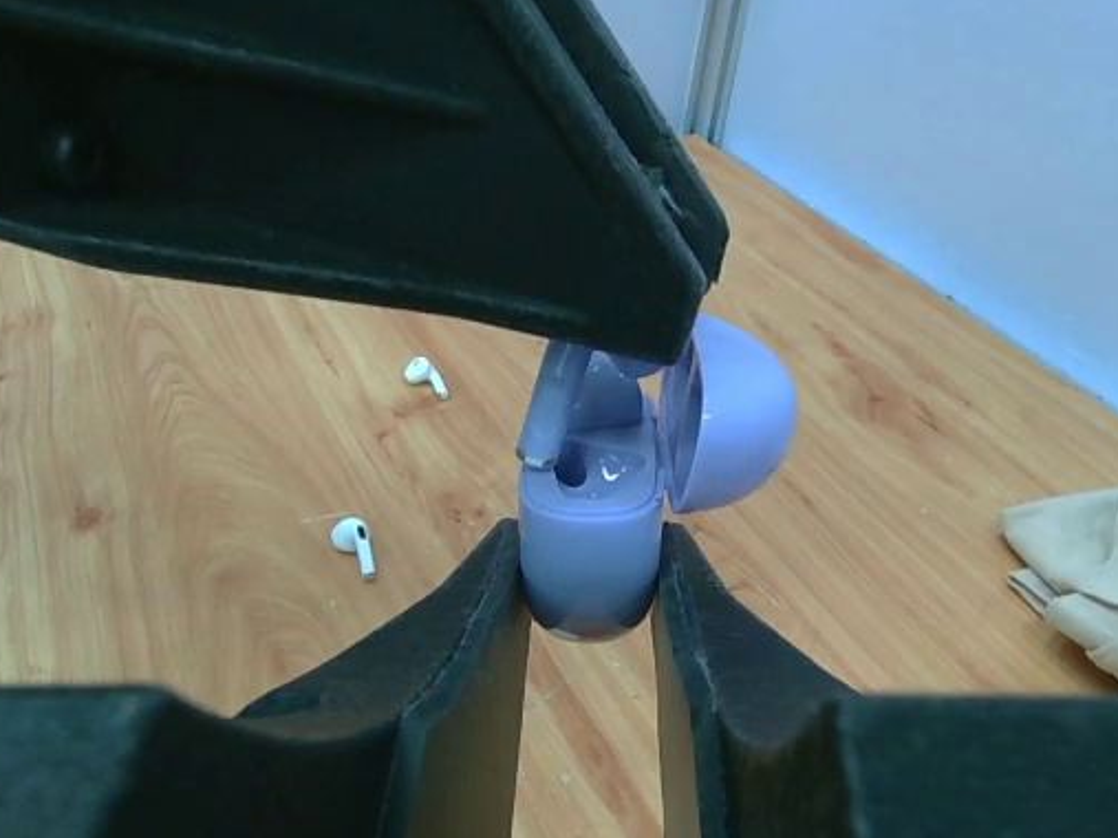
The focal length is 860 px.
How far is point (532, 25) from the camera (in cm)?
8.9
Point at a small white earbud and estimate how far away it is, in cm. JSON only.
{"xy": [351, 534], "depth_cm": 39.1}
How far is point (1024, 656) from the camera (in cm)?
39.8
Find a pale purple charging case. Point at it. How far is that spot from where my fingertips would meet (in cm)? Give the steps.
Where the fingertips would meet: pixel (593, 544), depth: about 14.9 cm
Pale purple charging case: pixel (704, 448), depth: about 11.3 cm
Ahead = object depth - fingertip depth = 11.3 - 14.9 = -3.6 cm
Right of the fingertips: about 1.6 cm
Down from the fingertips: about -1.7 cm
Straight-line distance = sqrt(ahead^2 + right^2 + down^2) = sqrt((-3.6)^2 + 1.6^2 + (-1.7)^2) = 4.3 cm
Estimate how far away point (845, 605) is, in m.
0.41
